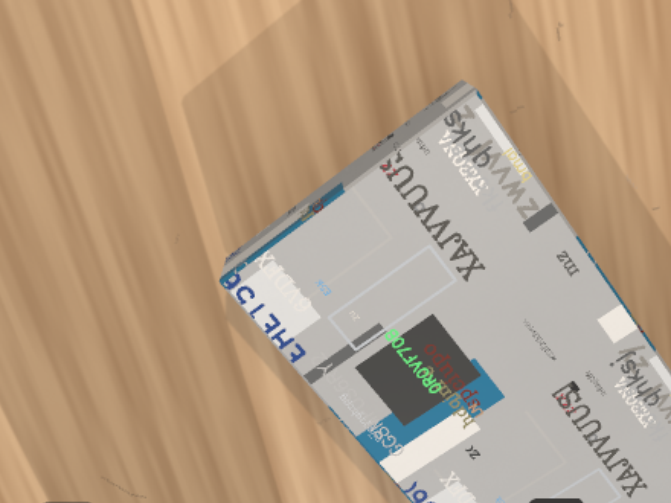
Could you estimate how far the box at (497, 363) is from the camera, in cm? Approximately 20.5 cm.
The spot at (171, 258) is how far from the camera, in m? Close to 0.215 m.
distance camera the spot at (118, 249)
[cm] Estimated at 21.3 cm.
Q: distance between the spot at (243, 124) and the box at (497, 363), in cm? Looks like 8.9 cm.
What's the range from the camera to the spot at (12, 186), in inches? Its depth is about 8.2 in.
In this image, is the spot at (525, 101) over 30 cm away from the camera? No.
